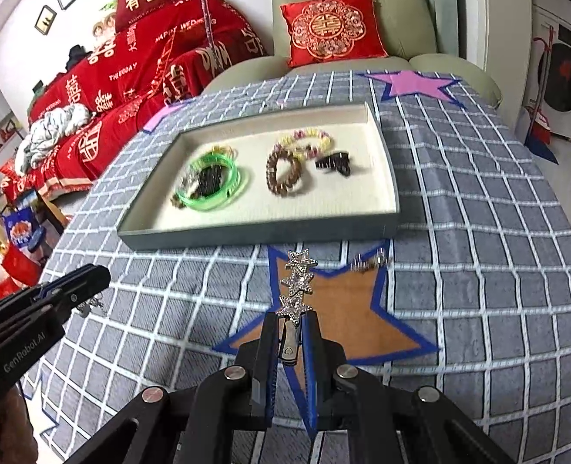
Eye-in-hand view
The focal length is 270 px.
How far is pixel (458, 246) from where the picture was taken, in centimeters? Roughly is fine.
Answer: 20
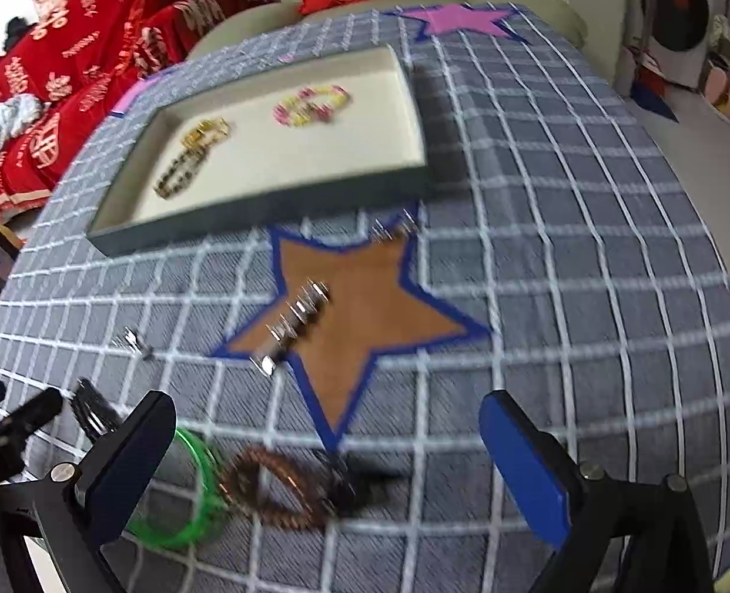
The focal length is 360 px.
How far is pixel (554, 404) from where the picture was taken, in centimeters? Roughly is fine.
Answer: 16
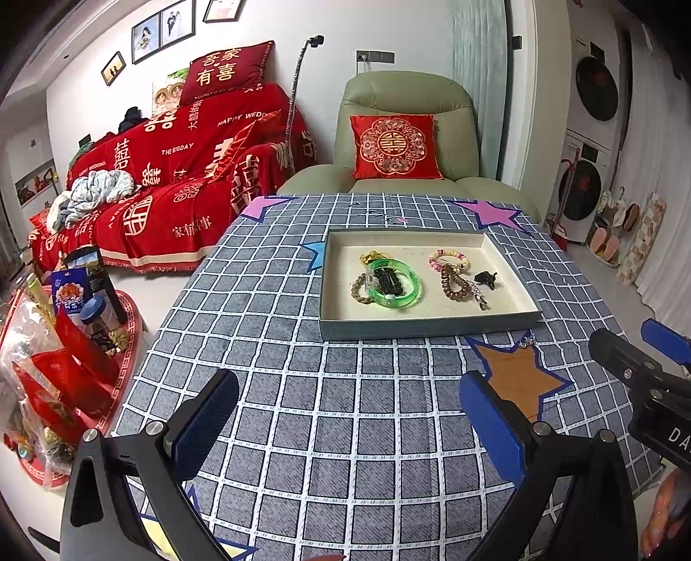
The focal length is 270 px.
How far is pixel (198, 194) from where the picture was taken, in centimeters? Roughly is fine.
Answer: 106
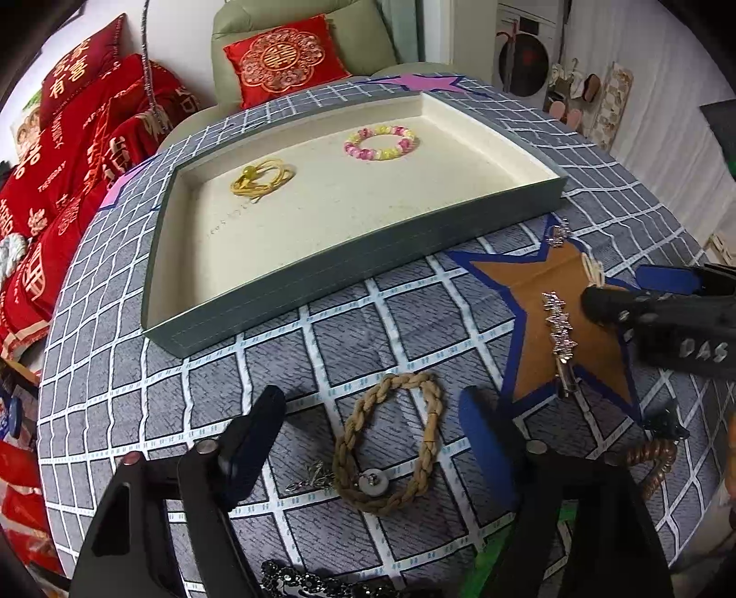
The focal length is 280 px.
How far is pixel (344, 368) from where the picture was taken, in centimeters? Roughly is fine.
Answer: 13
